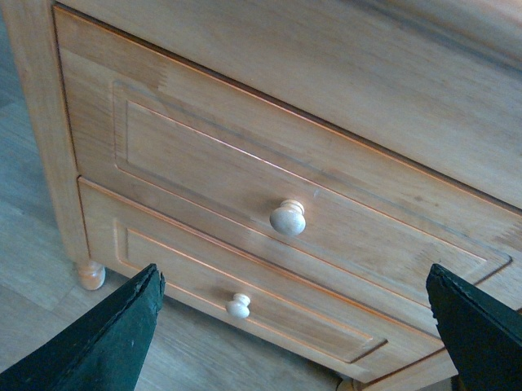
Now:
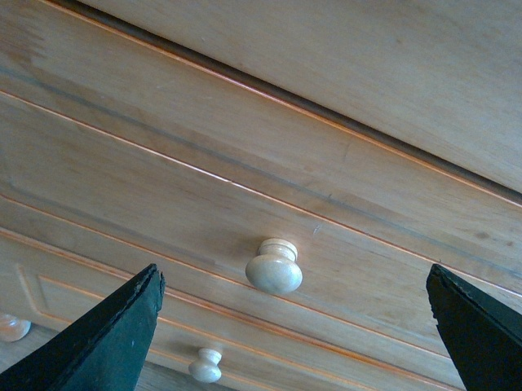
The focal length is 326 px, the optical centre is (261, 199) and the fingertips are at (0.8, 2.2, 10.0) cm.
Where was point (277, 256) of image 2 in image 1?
[289, 208]
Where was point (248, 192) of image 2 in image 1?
[273, 167]
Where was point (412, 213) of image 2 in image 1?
[373, 182]
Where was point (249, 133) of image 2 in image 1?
[275, 130]
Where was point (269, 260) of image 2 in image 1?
[284, 210]
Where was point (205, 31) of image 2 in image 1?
[253, 76]
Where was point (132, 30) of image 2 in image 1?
[215, 74]
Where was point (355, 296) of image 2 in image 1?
[344, 245]
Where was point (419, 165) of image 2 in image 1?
[373, 151]
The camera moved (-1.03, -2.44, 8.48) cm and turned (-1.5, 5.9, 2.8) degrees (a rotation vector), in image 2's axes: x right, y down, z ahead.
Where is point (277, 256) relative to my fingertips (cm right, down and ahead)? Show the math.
Same point in image 1: (289, 208)
Lens distortion: small
Corrected for the turn = (289, 208) rotated by (1.5, -5.9, -2.8) degrees = (256, 199)
Parallax in y = 199 − 256 = -57 px
Pixels from centre = 199 − 199 = 0 px
Depth = (focal length × move down − pixels from centre × move ahead) / parallax = (326 × (-2.44) − 0 × 8.48) / (-57) = (-795.44 − 0) / (-57) = -795.44 / (-57) = 14.0 cm
Right of the camera = (x − centre x) × depth / focal length = (277 − 261) × 14.0 / 326 = 0.7 cm
Down from the camera = (y − centre y) × depth / focal length = (256 − 199) × 14.0 / 326 = 2.4 cm
Offset = (right, down, depth) − fingertips = (0.7, 2.4, 14.0) − (0.8, 2.2, 10.0) = (-0.1, 0.2, 4.0) cm
Between the fingers? no
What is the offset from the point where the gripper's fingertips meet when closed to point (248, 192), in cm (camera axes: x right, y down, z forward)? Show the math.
Same point in image 1: (273, 167)
Lens distortion: small
Corrected for the turn = (273, 167) rotated by (1.5, -5.9, -2.8) degrees = (238, 159)
Parallax in y = 159 − 192 = -33 px
Pixels from centre = 159 − 199 = -40 px
Depth = (focal length × move down − pixels from centre × move ahead) / parallax = (326 × (-2.44) − (-40) × 8.48) / (-33) = (-795.44 − (-339.2)) / (-33) = -456.24 / (-33) = 13.8 cm
Right of the camera = (x − centre x) × depth / focal length = (248 − 261) × 13.8 / 326 = -0.6 cm
Down from the camera = (y − centre y) × depth / focal length = (192 − 199) × 13.8 / 326 = -0.3 cm
Offset = (right, down, depth) − fingertips = (-0.6, -0.3, 13.8) − (0.8, 2.2, 10.0) = (-1.4, -2.5, 3.8) cm
Between the fingers? no
